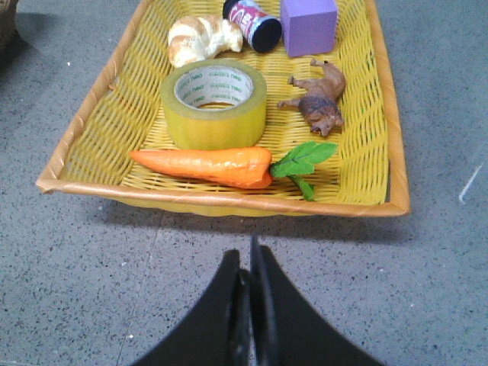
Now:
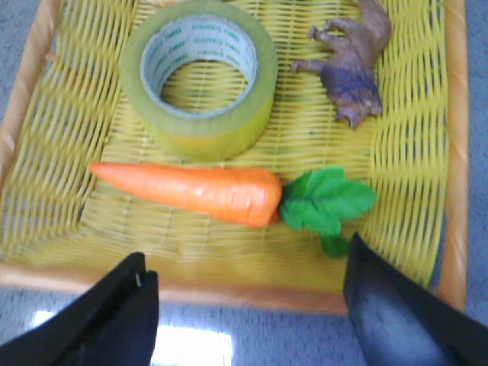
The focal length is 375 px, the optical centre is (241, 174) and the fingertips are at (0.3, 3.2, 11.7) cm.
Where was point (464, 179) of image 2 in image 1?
[399, 137]
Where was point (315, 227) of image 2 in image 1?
[296, 172]
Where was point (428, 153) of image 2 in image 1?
[374, 133]
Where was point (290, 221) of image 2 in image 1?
[278, 174]
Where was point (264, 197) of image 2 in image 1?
[258, 157]
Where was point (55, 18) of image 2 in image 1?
[118, 68]
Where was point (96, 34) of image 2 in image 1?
[142, 84]
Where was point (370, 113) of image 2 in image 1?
[335, 124]
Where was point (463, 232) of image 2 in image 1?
[402, 165]
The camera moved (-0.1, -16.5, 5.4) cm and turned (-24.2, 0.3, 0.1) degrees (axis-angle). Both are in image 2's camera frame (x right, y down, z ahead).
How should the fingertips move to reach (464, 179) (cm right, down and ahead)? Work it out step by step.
Match in image 1: (399, 137)
Lens distortion: small
Corrected for the turn = (399, 137) rotated by (24.2, -0.3, -0.1) degrees = (419, -41)
Disparity in y = -41 - 179 = -220 px
Pixels from centre = -41 - 174 = -215 px
Depth = (focal length × move down - pixels from centre × move ahead) / disparity = (375 × (-16.5) - (-215) × 5.4) / (-220) = (-6187.5 - (-1161)) / (-220) = -5026.5 / (-220) = 22.8 cm
Right of the camera = (x - centre x) × depth / focal length = (464 - 241) × 22.8 / 375 = 13.6 cm
Down from the camera = (y - centre y) × depth / focal length = (179 - 174) × 22.8 / 375 = 0.3 cm
From the fingertips = (right, down, depth) - fingertips = (13.6, 0.3, 22.8) - (0.3, 3.2, 11.7) = (13.3, -2.9, 11.1) cm
Would closing now pinch that exact spot? no
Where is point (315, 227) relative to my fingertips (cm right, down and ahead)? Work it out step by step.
Match in image 1: (296, 172)
Lens distortion: small
Corrected for the turn = (296, 172) rotated by (24.2, -0.3, -0.1) degrees = (299, 3)
Disparity in y = 3 - 227 = -224 px
Pixels from centre = 3 - 174 = -171 px
Depth = (focal length × move down - pixels from centre × move ahead) / disparity = (375 × (-16.5) - (-171) × 5.4) / (-224) = (-6187.5 - (-923.4)) / (-224) = -5264.1 / (-224) = 23.5 cm
Right of the camera = (x - centre x) × depth / focal length = (315 - 241) × 23.5 / 375 = 4.6 cm
Down from the camera = (y - centre y) × depth / focal length = (227 - 174) × 23.5 / 375 = 3.3 cm
From the fingertips = (right, down, depth) - fingertips = (4.6, 3.3, 23.5) - (0.3, 3.2, 11.7) = (4.3, 0.1, 11.8) cm
Would closing now pinch that exact spot? no
